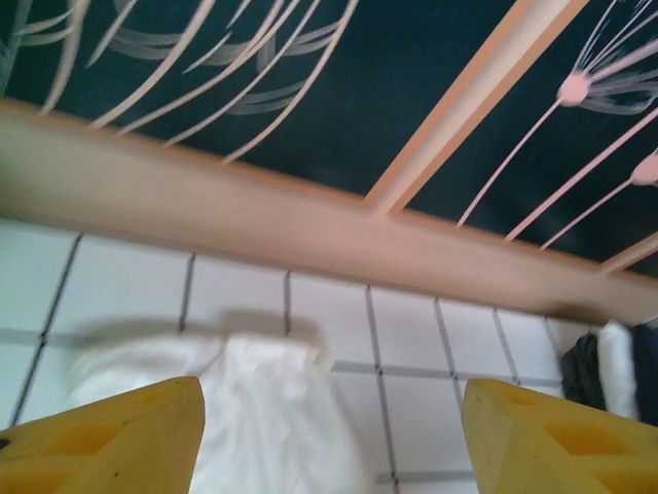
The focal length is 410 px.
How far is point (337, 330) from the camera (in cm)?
42.5
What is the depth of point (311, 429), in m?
0.356
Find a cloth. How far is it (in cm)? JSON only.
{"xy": [579, 364], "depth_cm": 52.8}
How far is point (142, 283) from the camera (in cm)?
36.4
